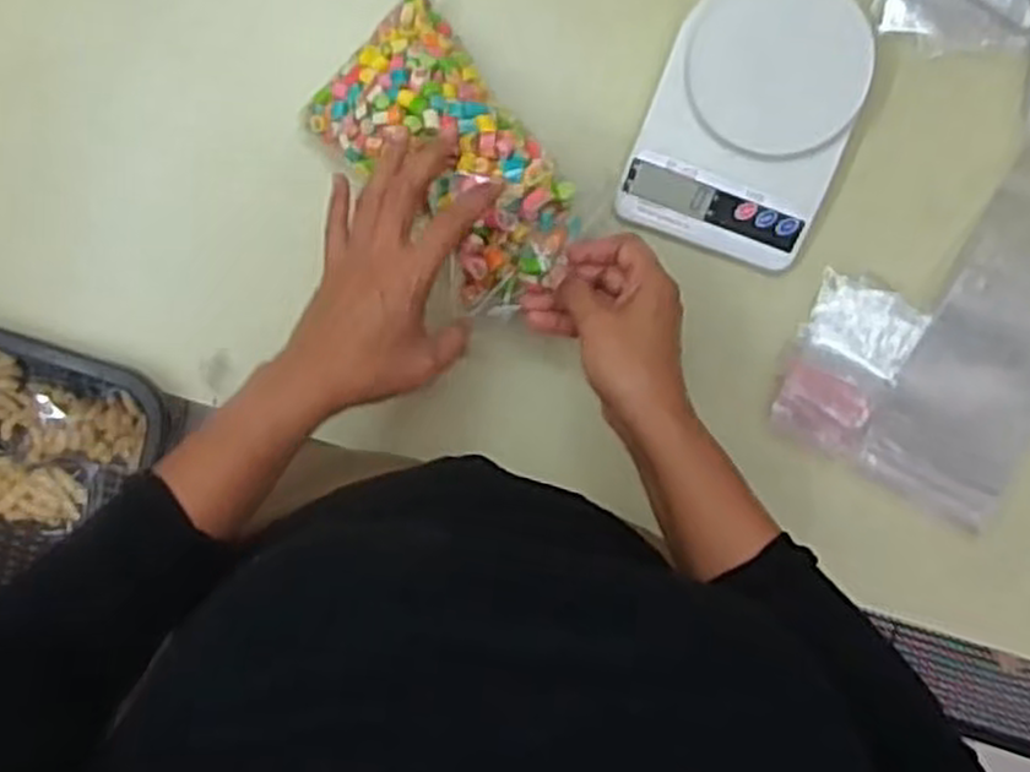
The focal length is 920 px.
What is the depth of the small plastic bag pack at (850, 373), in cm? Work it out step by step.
Endpoints: (881, 285), (805, 441)
Real size ≈ 11.6 cm
Size in pixels = √((881 − 805)² + (441 − 285)²) = 174 px
Distance = focal length × real size / size in pixels = 920 × 11.6 / 174 = 61.3 cm
